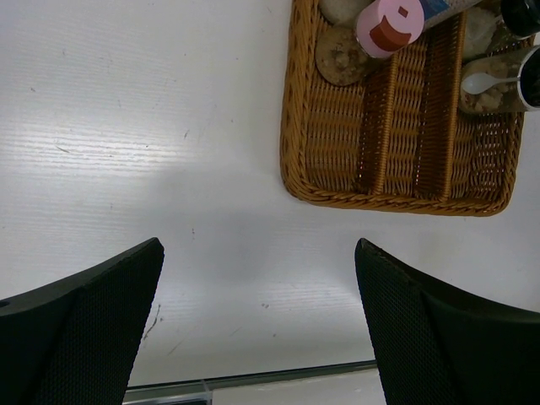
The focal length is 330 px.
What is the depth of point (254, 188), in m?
0.370
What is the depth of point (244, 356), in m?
0.387
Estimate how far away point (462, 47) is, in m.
0.366
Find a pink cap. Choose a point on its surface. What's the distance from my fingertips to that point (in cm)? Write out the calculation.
Where the fingertips would meet: at (256, 242), depth ≈ 14.9 cm
Pink cap: at (389, 24), depth ≈ 27.2 cm
Forward = object depth - fingertip depth = 27.2 - 14.9 = 12.3 cm
Right of the fingertips ≈ 10.5 cm
Down from the fingertips ≈ -16.6 cm
Total distance = √(forward² + right² + down²) = √(12.3² + 10.5² + (-16.6)²) = 23.2 cm
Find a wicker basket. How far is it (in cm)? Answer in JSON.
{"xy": [383, 143], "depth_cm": 34.5}
